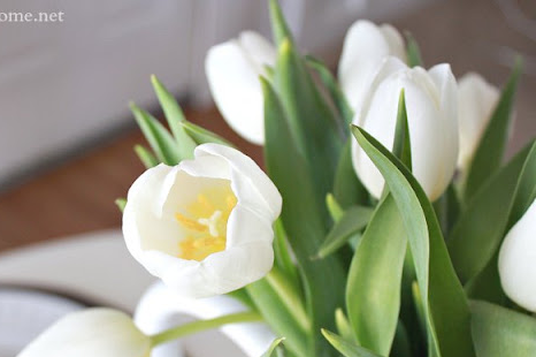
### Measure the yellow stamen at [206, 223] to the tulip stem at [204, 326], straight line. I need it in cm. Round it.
6 centimeters

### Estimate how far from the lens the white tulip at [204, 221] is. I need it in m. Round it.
0.54 meters

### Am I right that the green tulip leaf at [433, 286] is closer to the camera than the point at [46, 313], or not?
Yes

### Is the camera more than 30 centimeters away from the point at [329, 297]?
Yes

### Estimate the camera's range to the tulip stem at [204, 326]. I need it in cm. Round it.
58 centimeters

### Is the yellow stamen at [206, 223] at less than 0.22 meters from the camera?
No

